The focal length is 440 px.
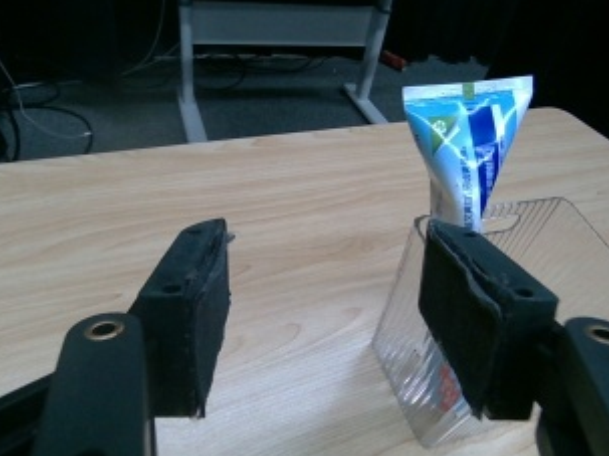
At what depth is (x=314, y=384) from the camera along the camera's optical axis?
11.18 inches

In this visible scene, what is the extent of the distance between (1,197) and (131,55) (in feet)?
5.269

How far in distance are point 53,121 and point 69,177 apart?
50.99 inches

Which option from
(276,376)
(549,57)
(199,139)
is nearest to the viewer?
(276,376)

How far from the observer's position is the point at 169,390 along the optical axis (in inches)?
2.90

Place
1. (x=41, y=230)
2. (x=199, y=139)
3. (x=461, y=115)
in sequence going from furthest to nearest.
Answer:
(x=199, y=139) → (x=41, y=230) → (x=461, y=115)

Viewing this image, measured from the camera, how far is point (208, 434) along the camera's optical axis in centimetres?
25.1

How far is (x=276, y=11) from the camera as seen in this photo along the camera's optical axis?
4.971 feet

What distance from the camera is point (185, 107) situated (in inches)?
62.03

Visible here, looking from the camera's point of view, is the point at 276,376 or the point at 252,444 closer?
the point at 252,444

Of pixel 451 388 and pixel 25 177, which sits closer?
pixel 451 388

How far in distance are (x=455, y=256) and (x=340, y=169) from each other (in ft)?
1.222

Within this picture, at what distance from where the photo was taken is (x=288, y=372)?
0.287m

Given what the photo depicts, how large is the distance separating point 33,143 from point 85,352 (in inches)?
61.92

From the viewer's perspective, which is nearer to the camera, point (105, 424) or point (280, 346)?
point (105, 424)

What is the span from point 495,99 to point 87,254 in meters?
0.295

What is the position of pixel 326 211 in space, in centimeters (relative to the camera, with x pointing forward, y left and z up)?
(40.5, -2.0, 1.5)

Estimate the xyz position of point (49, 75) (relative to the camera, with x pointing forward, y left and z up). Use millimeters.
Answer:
(1613, 975, 584)

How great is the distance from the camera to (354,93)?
187.4 cm

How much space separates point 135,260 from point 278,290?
113 millimetres

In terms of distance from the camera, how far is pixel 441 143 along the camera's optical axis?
0.194 meters

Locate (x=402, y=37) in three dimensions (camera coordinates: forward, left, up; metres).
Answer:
(2.152, -0.478, 0.932)

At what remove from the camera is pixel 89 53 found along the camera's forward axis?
1.353 meters
